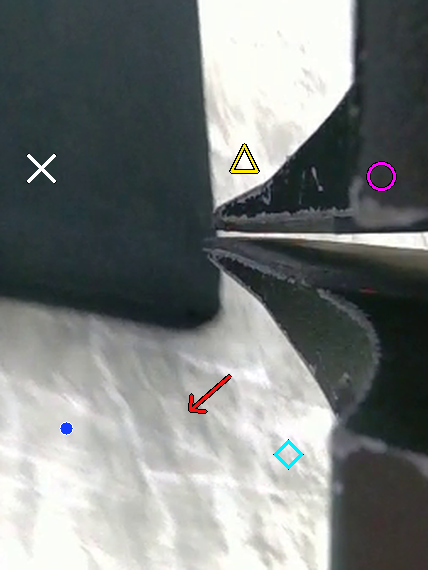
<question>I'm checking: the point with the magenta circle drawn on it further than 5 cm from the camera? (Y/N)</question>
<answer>N</answer>
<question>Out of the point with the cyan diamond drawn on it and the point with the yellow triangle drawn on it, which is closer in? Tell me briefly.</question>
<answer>It's the point with the cyan diamond drawn on it.</answer>
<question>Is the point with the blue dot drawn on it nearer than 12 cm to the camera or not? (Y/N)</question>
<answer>N</answer>
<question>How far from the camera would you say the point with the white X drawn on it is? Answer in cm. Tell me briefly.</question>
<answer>Estimated at 17.3 cm.</answer>
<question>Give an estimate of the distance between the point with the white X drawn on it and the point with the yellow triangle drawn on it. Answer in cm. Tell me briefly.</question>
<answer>About 7.1 cm apart.</answer>
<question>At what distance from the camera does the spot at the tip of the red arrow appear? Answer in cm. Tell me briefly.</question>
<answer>Looks like 17.5 cm.</answer>
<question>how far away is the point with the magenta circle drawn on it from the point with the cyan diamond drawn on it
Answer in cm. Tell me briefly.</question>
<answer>Estimated: 16.0 cm.</answer>
